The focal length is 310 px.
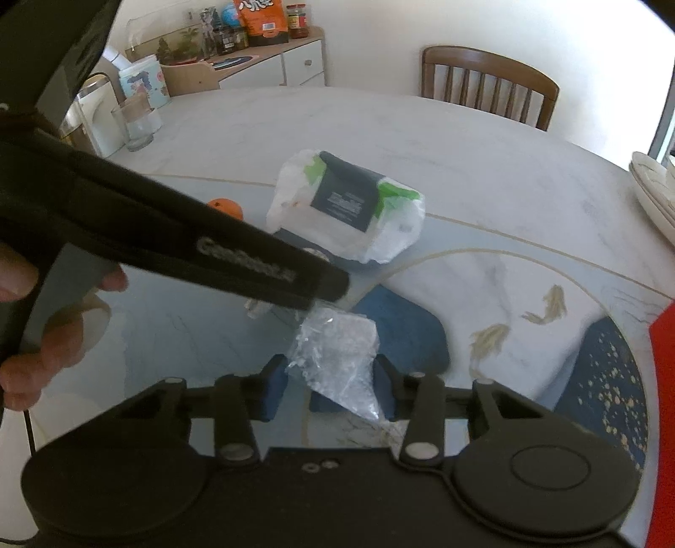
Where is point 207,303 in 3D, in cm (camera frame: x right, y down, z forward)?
(-8.5, 1.1, 20.4)

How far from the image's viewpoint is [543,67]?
25.40 inches

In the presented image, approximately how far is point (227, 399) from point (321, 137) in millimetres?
336

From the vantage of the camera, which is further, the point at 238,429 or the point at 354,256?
the point at 354,256

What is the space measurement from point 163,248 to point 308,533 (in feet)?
0.213

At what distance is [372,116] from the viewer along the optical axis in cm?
37.6

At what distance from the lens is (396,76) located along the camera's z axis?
2.953 ft

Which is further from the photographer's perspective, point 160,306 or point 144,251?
point 160,306

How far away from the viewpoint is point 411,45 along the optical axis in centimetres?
78.6

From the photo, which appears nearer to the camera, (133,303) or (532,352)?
(532,352)

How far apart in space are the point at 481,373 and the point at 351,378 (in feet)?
0.289

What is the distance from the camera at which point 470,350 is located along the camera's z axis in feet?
0.569

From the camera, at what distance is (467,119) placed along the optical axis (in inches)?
14.62

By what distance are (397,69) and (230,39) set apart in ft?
1.870

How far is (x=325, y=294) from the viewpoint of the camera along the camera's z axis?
0.112 meters

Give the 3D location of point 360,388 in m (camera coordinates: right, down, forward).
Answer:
(0.012, 0.042, 0.126)

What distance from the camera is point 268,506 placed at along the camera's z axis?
0.042 m
